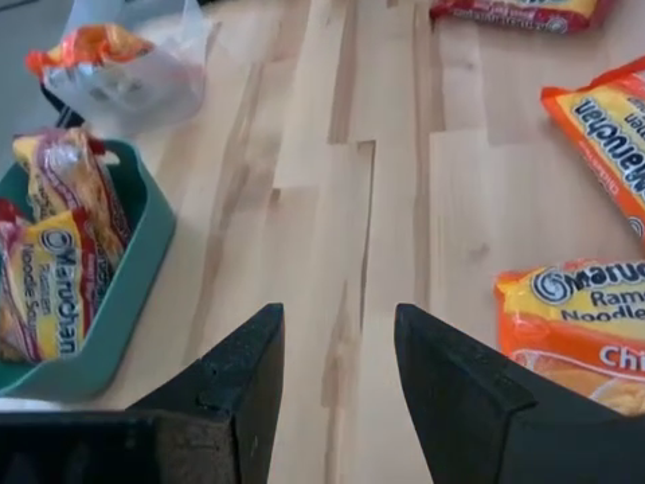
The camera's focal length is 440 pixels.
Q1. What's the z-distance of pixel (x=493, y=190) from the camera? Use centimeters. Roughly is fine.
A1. ~32 cm

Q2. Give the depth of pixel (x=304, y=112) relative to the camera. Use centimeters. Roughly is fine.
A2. ~41 cm

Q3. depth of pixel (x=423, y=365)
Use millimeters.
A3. ~87 mm

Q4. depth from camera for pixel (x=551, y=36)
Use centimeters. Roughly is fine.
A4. ~38 cm

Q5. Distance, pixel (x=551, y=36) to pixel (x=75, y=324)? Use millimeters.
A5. ~447 mm

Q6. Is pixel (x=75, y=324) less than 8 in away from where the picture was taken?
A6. No

